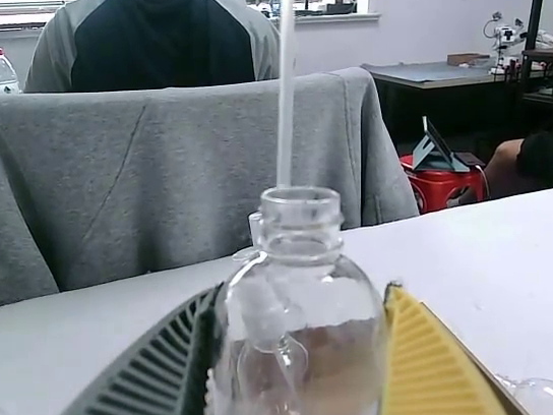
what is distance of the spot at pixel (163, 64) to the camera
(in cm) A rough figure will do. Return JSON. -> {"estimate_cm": 68}
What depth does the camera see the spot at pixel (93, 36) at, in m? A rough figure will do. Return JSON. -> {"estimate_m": 0.65}
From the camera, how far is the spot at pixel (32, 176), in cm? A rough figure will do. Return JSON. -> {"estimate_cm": 44}
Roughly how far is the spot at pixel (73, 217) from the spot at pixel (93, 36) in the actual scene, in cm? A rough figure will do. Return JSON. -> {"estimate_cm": 32}
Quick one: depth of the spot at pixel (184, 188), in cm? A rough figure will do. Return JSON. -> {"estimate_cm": 47}
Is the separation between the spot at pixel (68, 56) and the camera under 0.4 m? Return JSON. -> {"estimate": false}
